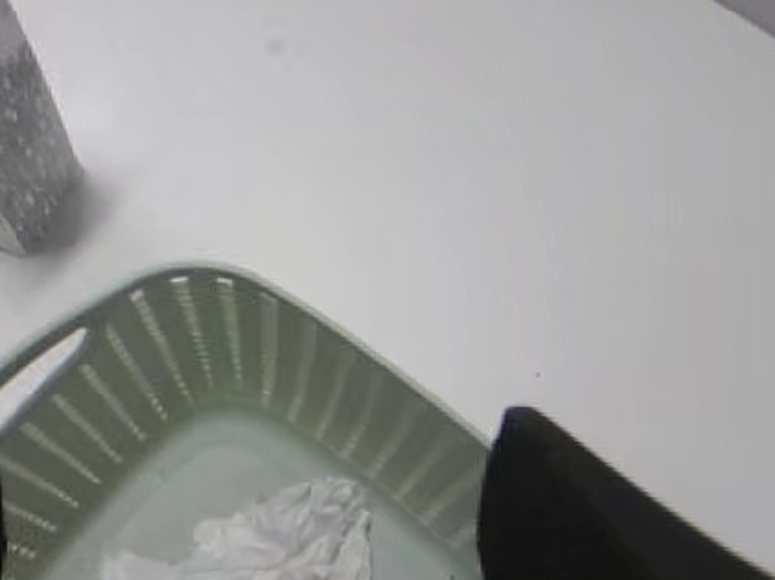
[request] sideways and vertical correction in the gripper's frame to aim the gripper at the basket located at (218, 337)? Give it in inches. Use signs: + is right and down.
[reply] (-0.2, 1.7)
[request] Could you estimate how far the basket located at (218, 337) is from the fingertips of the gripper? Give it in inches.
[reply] 5.4
